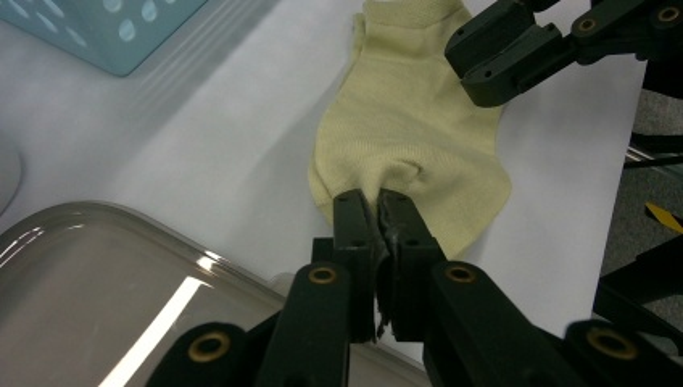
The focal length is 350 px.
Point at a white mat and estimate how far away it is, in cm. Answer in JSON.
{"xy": [200, 152], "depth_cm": 16.1}
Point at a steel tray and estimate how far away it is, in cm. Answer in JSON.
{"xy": [97, 266], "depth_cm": 13.5}
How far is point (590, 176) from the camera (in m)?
0.188
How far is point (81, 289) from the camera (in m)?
0.131
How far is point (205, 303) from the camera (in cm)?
13.6
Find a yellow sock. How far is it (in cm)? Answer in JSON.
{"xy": [411, 121], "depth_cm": 16.7}
